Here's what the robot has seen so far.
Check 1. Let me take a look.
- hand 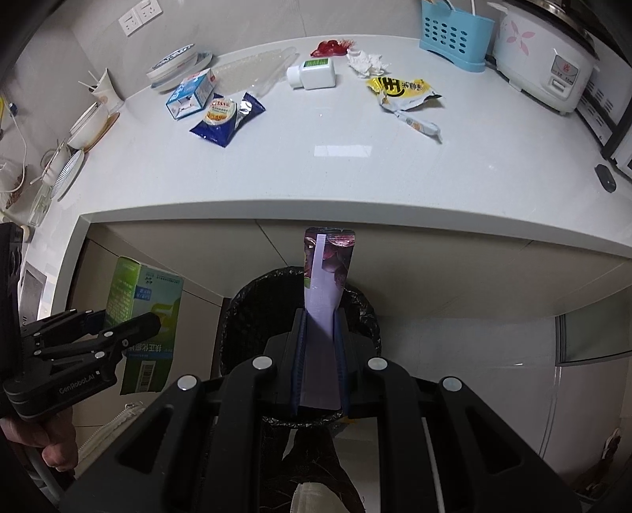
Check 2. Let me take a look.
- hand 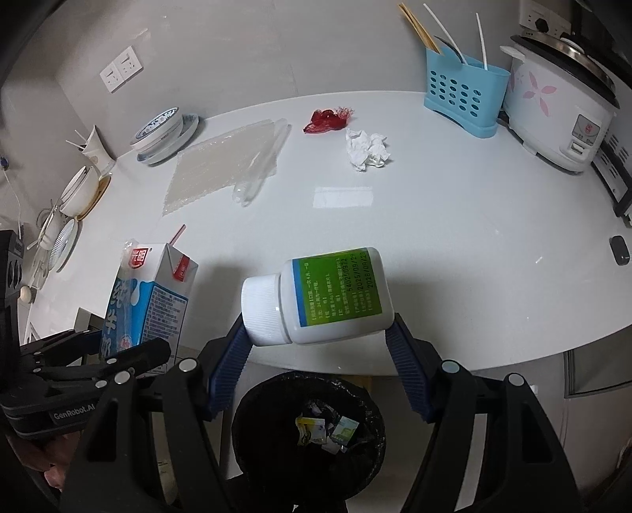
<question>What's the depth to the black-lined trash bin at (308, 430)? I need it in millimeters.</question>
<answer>524mm</answer>
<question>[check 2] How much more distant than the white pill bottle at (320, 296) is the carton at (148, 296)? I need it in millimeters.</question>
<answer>31mm</answer>
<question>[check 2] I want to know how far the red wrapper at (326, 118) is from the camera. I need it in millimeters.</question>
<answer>377mm</answer>
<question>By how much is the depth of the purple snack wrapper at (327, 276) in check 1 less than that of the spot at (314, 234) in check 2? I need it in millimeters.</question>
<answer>155mm</answer>
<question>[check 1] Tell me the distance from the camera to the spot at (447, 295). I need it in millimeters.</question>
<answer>543mm</answer>
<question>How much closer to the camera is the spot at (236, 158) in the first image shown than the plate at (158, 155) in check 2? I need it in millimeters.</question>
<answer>174mm</answer>
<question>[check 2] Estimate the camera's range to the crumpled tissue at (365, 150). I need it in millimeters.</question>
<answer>308mm</answer>
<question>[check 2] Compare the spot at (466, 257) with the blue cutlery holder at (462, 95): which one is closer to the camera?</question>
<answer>the spot at (466, 257)</answer>
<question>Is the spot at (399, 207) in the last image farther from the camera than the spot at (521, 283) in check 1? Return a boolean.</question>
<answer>false</answer>
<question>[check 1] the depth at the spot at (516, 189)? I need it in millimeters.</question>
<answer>202mm</answer>
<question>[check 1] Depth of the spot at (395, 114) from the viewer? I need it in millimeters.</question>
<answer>263mm</answer>
